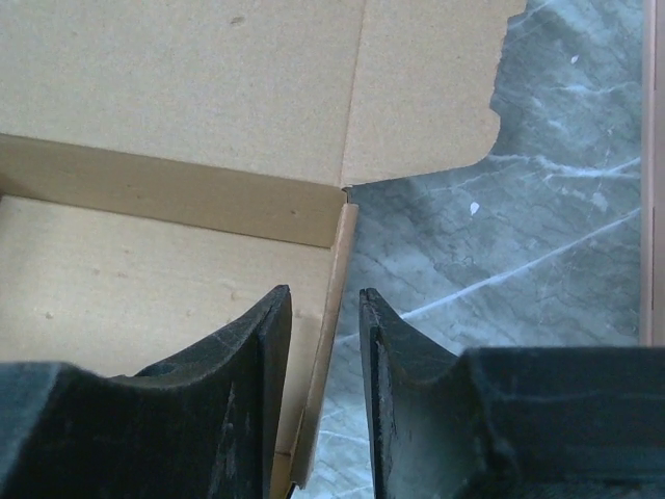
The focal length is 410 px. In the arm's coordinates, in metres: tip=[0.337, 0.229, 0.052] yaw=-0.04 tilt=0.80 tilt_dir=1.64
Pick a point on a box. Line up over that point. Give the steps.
Box: at (181, 156)
Going straight down, the gripper lands at: (331, 292)
Error right in the picture ≈ -0.047 m
Error up in the picture ≈ 0.047 m
Picture right, in the arm's axes = (cos(yaw), sin(yaw)) = (cos(-0.04), sin(-0.04)) = (0.999, -0.040)
Picture up, in the arm's axes = (-sin(yaw), cos(yaw)) = (0.040, 0.999)
Move = error right × picture right + error up × picture up = -0.047 × (0.999, -0.040) + 0.047 × (0.040, 0.999) = (-0.045, 0.049) m
Goal = tip + move = (0.337, 0.229) + (-0.045, 0.049) = (0.292, 0.278) m
Distance to move = √((-0.045)² + 0.049²) = 0.067 m
Lined up to begin with (within 0.02 m)? 0.067 ≥ 0.02, so no
